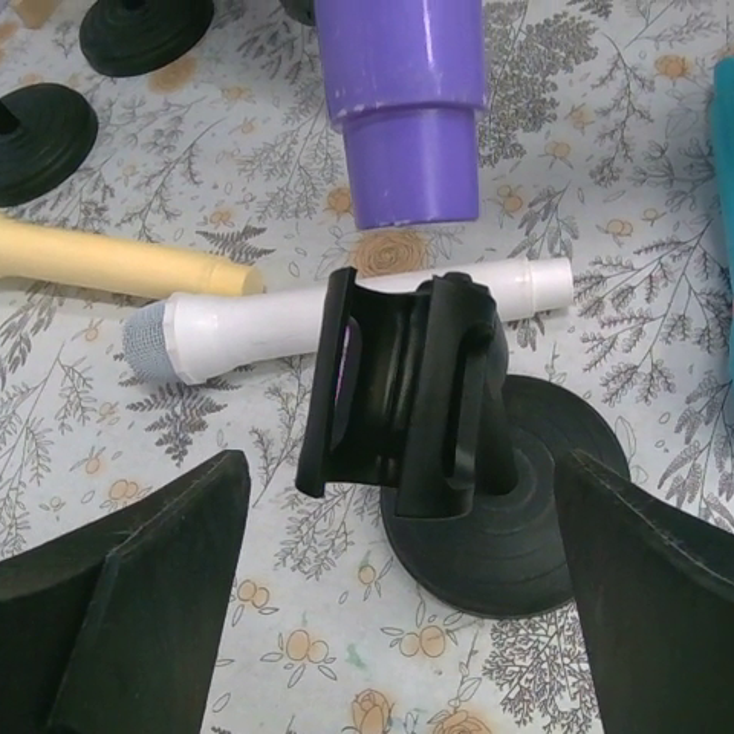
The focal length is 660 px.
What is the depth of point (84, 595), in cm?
7.3
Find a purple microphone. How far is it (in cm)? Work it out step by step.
Pixel: (404, 72)
Edges: (329, 115), (485, 107)
Size in the image = √((485 − 329)² + (115 − 107)²) = 156 px
Actual size ≈ 2.8 cm
Depth = focal length × actual size ÷ size in the image = 660 × 2.8 ÷ 156 = 11.8 cm
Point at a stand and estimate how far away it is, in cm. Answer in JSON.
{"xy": [26, 141], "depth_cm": 46.7}
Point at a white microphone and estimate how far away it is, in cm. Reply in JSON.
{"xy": [198, 335], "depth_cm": 33.3}
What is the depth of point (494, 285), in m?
0.326
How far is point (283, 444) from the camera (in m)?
0.340
